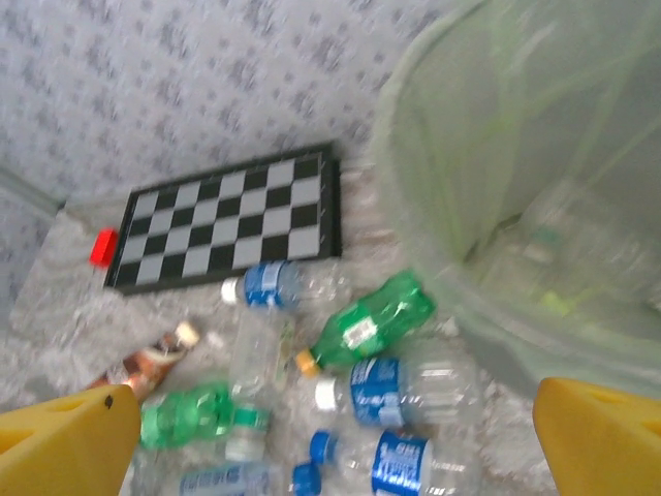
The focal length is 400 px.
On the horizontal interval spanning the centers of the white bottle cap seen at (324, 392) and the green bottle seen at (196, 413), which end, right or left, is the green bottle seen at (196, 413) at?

Left

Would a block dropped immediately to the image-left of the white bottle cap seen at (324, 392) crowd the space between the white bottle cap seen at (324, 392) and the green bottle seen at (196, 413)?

Yes

